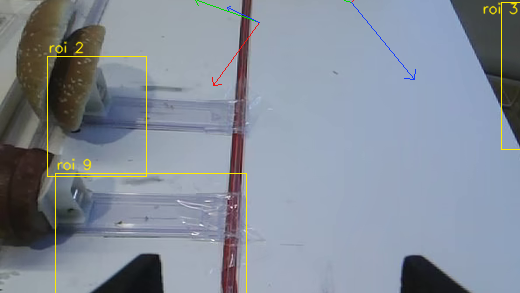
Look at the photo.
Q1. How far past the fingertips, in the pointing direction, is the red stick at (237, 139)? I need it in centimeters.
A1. roughly 24.7 centimeters

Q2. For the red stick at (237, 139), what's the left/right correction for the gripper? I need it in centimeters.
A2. left: 3.6 centimeters

